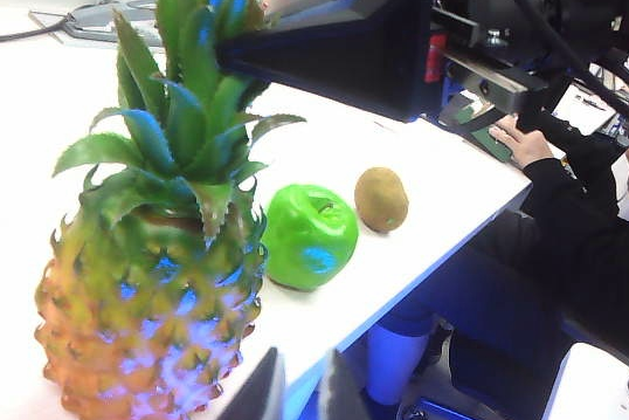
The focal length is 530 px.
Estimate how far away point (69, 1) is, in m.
0.734
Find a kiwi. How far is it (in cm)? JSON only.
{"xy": [381, 200], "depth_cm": 53.4}
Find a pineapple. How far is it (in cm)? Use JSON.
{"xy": [147, 297], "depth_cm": 20.9}
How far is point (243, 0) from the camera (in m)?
0.194
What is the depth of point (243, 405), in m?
0.078
